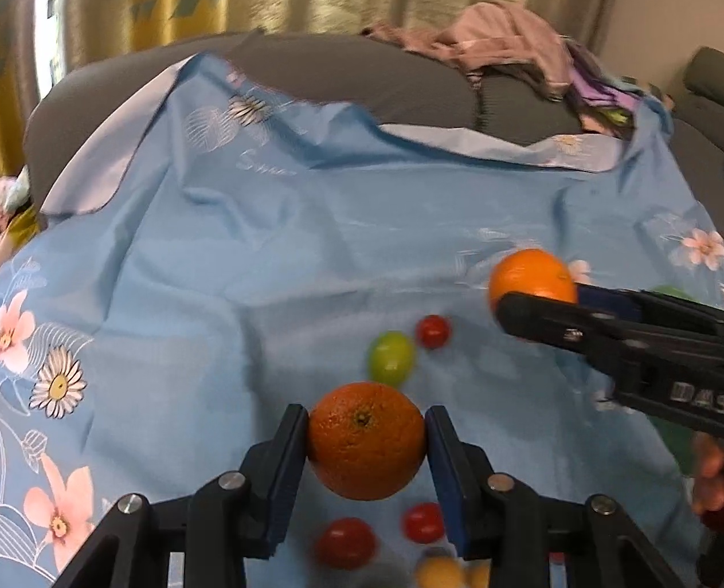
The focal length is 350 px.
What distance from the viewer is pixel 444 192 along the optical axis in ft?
1.538

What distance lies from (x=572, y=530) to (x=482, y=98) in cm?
66.1

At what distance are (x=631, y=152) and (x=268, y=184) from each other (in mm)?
686

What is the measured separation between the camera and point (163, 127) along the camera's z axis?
37.1 centimetres

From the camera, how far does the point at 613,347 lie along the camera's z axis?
89 mm

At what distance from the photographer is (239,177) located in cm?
41.9

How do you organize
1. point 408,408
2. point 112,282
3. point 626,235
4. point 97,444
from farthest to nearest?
point 626,235 > point 112,282 > point 97,444 > point 408,408

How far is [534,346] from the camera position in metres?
0.287

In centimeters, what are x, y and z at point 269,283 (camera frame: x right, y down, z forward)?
(-7.2, -0.9, 26.6)

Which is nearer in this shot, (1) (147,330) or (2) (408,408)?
(2) (408,408)

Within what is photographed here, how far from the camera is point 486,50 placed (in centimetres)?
48.4

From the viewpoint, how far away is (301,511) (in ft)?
0.567

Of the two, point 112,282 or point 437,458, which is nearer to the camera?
point 437,458

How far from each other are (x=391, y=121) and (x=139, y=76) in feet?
1.259

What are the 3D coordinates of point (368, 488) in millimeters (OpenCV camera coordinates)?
(2, 59, 95)

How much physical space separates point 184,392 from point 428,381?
0.174m

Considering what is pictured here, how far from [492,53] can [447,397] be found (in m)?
0.580

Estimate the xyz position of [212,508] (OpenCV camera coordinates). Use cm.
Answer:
(-3.3, 4.6, 6.1)

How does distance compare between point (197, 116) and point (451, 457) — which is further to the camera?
point (197, 116)

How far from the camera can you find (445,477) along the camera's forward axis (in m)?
0.081

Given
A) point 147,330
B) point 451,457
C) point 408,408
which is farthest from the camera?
point 147,330

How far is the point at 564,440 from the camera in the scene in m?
0.220

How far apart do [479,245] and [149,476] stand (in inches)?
14.76
